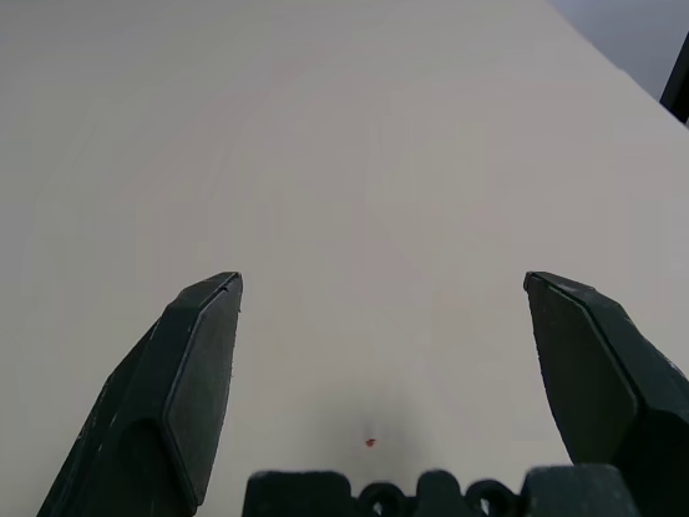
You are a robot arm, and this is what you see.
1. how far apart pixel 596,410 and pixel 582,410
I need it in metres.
0.005 m
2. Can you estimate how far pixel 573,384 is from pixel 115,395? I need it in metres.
0.085 m
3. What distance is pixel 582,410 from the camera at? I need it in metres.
0.093 m
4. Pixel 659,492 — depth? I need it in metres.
0.076 m
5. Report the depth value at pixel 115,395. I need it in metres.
0.078 m
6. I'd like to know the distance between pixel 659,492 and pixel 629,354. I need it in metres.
0.022 m
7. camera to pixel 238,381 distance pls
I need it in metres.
0.204 m
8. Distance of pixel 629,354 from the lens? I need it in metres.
0.085 m
